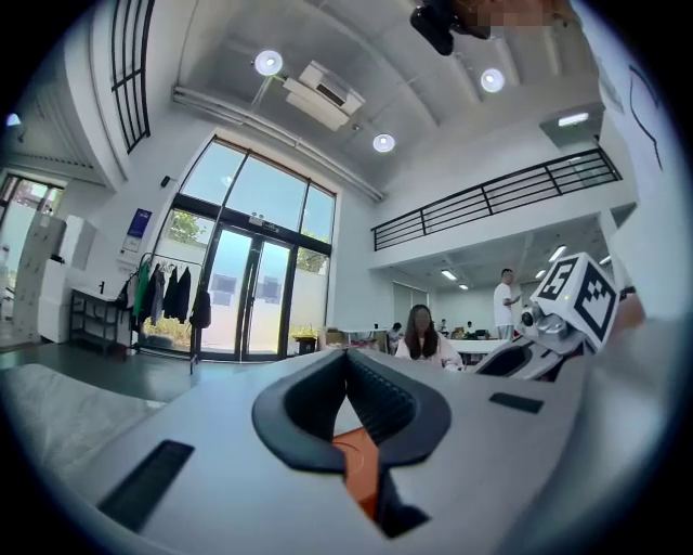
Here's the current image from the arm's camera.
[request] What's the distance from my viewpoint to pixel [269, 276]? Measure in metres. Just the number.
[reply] 2.962
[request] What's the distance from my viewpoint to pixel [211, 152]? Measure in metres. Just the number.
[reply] 2.346
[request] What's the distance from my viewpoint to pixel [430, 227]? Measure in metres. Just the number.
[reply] 3.372
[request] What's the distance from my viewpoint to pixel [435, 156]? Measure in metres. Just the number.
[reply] 3.373
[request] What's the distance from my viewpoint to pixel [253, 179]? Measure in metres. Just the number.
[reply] 2.957
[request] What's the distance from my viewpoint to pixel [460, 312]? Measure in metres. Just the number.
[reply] 5.725
